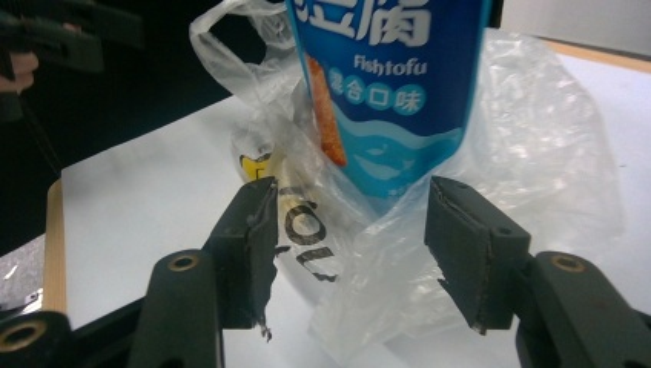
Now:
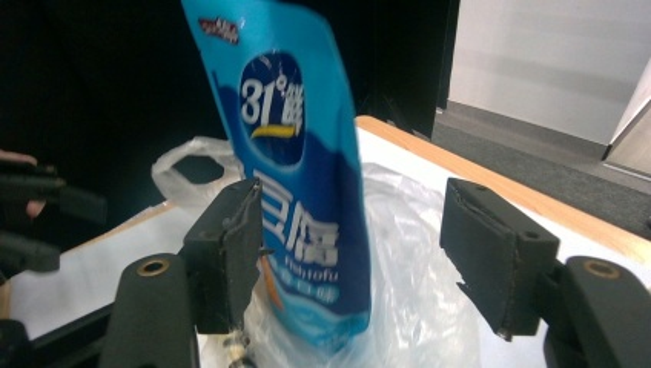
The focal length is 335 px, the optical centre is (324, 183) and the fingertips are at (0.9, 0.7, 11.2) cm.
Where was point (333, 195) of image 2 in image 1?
out of view
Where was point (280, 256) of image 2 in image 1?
[346, 61]
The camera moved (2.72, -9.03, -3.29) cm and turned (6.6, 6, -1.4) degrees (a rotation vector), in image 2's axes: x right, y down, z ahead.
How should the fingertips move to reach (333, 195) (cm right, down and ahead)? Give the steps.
Same point in image 1: out of view, so can't triangulate
Estimated depth ≈ 17.8 cm
Right of the camera = (x - centre x) × depth / focal length = (333 - 324) × 17.8 / 335 = 0.5 cm
Down from the camera = (y - centre y) × depth / focal length = (195 - 183) × 17.8 / 335 = 0.6 cm
Offset = (right, down, depth) - fingertips = (0.5, 0.6, 17.8) - (0.9, 0.7, 11.2) = (-0.4, -0.1, 6.6) cm
Is that point where the fingertips would close? no
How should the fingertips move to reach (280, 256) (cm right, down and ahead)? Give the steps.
Same point in image 1: (346, 61)
Lens distortion: small
With the camera's turn undone = (346, 61) rotated by (-6.6, -6, 1.4) degrees = (313, 103)
Parallax in y = 103 - 256 = -153 px
Pixels from centre = 103 - 183 = -80 px
Depth = (focal length × move down - pixels from centre × move ahead) / parallax = (335 × (-9.03) - (-80) × (-3.29)) / (-153) = (-3025.05 - 263.2) / (-153) = -3288.25 / (-153) = 21.5 cm
Right of the camera = (x - centre x) × depth / focal length = (280 - 324) × 21.5 / 335 = -2.8 cm
Down from the camera = (y - centre y) × depth / focal length = (256 - 183) × 21.5 / 335 = 4.7 cm
Offset = (right, down, depth) - fingertips = (-2.8, 4.7, 21.5) - (0.9, 0.7, 11.2) = (-3.7, 4.0, 10.3) cm
Is that point where the fingertips would close? no
